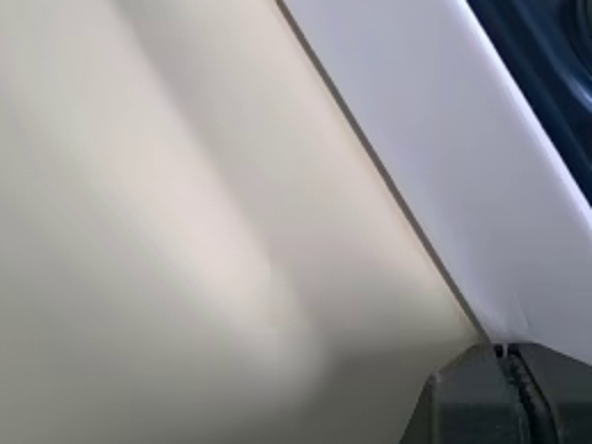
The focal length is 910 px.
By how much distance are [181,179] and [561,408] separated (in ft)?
0.145

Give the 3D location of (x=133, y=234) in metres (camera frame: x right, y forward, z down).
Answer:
(-0.015, 0.088, 0.001)

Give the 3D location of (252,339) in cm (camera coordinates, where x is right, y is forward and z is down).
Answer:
(-0.4, 9.1, 1.2)

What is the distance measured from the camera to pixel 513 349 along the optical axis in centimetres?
8.8

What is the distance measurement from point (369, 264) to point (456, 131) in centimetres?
1.8

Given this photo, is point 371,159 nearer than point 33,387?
No

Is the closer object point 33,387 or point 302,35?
point 33,387

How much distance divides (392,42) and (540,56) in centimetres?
1.6

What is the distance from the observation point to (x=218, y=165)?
0.315 feet

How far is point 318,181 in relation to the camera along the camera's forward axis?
3.96 inches

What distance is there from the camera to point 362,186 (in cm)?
10.4

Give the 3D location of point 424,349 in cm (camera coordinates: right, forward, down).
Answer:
(1.4, 9.9, 1.4)

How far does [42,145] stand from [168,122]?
1.4cm

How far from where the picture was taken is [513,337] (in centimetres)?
9.6

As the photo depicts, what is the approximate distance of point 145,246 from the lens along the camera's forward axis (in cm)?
8.8

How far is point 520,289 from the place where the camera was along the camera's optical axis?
0.094 meters

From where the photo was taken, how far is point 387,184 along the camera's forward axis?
0.106 meters

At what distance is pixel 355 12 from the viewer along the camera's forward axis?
3.88 inches
